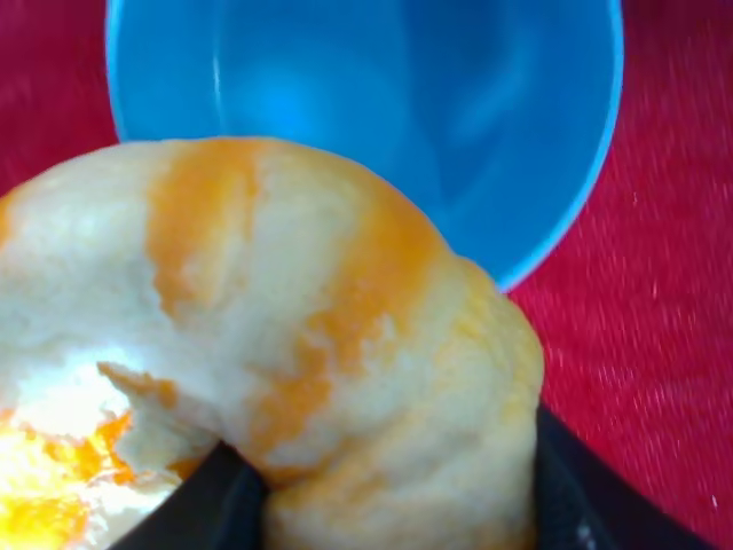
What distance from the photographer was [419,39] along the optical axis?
0.200 m

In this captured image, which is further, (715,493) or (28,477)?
(715,493)

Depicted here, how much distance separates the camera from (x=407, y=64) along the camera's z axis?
20.3cm

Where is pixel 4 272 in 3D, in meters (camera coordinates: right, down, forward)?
(-0.048, -0.001, 0.091)

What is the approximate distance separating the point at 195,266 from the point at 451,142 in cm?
13.2

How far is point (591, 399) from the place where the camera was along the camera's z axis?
23.8 centimetres

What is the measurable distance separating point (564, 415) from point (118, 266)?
185 millimetres

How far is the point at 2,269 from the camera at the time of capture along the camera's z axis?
91 mm

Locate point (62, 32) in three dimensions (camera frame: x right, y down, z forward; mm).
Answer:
(-93, -73, 209)

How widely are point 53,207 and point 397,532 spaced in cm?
6.1

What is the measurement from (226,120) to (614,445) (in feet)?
0.552

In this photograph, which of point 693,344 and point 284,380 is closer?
point 284,380

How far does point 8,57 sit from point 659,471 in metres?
0.251

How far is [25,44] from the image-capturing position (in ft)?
0.687

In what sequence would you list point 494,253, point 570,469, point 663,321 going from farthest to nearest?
point 663,321 > point 494,253 > point 570,469

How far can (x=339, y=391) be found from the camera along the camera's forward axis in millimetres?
87

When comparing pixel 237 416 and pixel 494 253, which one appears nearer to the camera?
pixel 237 416

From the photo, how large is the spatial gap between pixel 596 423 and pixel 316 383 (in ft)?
0.585

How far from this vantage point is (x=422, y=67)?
20.2 cm

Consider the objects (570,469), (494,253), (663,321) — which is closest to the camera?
(570,469)

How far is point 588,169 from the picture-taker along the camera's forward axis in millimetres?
164

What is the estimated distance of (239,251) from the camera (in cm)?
8.9

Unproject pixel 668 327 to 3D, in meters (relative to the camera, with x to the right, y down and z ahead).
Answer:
(0.097, 0.016, 0.231)
